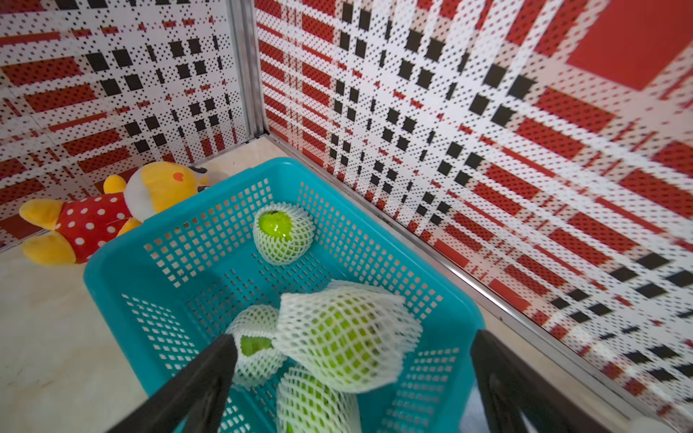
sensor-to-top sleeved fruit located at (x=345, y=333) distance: 0.209 m
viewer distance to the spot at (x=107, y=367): 0.271 m
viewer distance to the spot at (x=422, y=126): 0.371 m
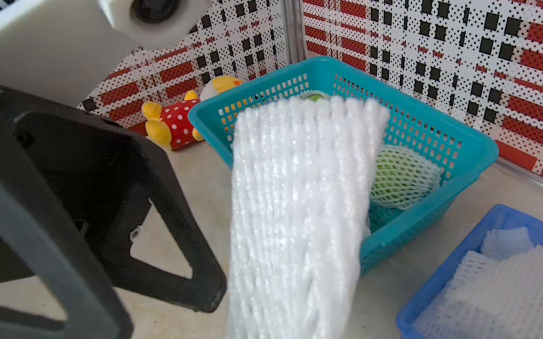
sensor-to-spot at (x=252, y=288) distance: 0.116 m
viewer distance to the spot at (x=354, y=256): 0.091 m
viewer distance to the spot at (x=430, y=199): 0.345 m
